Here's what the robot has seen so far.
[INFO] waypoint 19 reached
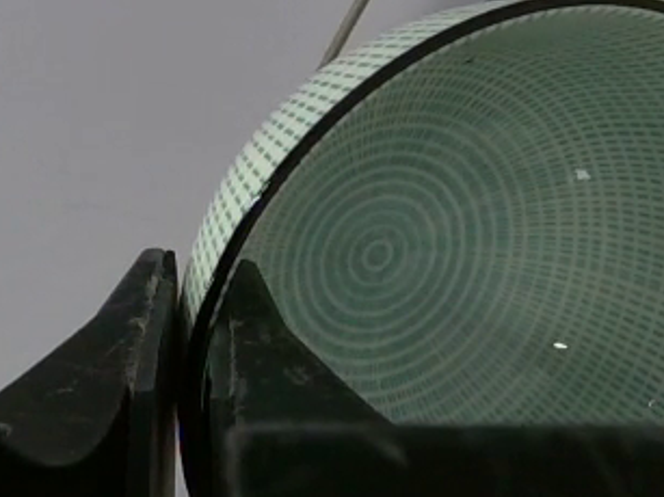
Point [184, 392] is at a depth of 0.112 m.
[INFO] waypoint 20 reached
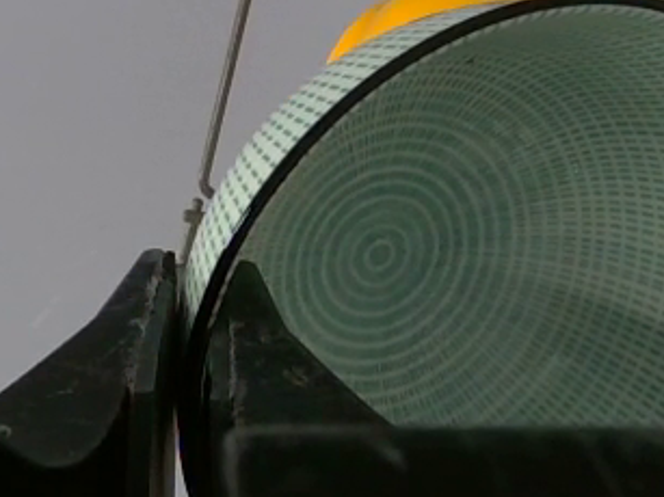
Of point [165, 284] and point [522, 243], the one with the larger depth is point [522, 243].
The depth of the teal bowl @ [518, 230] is 0.177 m.
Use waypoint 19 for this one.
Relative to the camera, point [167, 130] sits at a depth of 0.445 m.
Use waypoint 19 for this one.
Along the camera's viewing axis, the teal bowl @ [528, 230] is 0.178 m out.
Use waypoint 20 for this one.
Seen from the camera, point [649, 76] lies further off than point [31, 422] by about 0.071 m.
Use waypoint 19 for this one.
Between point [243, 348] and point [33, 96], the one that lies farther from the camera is point [33, 96].
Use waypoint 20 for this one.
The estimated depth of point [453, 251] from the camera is 0.177 m.
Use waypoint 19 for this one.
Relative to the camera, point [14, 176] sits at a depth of 0.415 m.
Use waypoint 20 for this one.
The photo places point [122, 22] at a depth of 0.439 m.
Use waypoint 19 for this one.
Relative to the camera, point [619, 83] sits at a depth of 0.148 m.
